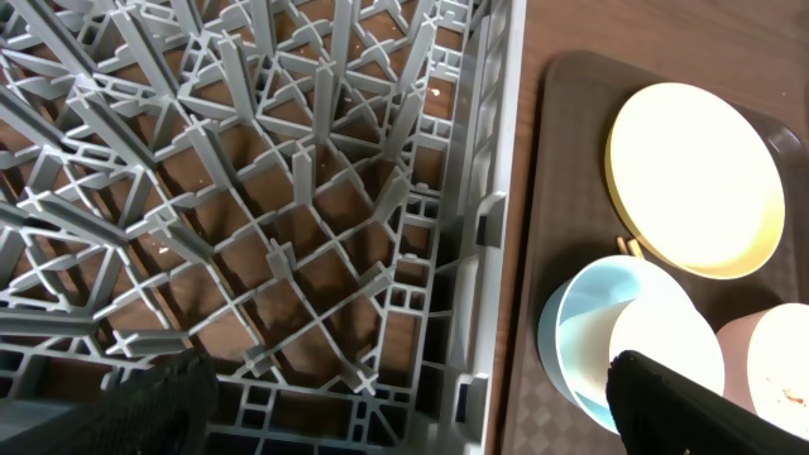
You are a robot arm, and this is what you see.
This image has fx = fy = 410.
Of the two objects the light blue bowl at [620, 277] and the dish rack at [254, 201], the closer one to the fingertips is the dish rack.
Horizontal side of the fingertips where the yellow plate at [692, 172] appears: right
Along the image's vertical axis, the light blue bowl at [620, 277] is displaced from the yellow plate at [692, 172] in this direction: down.
